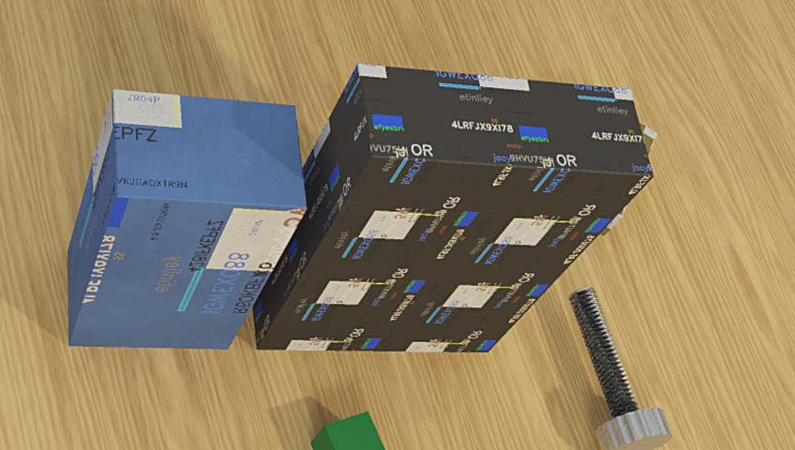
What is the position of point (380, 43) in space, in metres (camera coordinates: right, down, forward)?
(-0.013, -0.139, 1.016)

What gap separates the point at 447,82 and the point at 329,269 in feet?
0.44

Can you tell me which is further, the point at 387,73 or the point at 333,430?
the point at 333,430

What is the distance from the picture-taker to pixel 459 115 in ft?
2.28

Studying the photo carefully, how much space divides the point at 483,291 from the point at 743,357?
26.7cm

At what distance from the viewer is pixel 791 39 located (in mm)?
1182

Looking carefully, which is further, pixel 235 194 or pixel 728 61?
pixel 728 61

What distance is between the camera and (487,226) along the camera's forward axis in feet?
2.45

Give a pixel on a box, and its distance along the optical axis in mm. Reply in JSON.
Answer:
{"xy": [446, 209], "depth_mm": 722}

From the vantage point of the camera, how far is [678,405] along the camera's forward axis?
942 millimetres

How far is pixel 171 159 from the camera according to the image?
2.247 feet

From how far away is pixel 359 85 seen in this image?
68.6 centimetres

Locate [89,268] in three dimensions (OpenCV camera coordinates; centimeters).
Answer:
(-17.2, 2.4, 74.2)

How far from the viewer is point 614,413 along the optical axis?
2.929 feet

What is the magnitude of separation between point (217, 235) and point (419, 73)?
5.44 inches

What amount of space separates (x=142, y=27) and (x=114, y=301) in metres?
0.26

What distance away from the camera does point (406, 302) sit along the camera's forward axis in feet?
2.69

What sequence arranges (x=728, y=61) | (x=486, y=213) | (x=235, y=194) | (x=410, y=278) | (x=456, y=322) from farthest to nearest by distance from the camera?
(x=728, y=61)
(x=456, y=322)
(x=410, y=278)
(x=486, y=213)
(x=235, y=194)
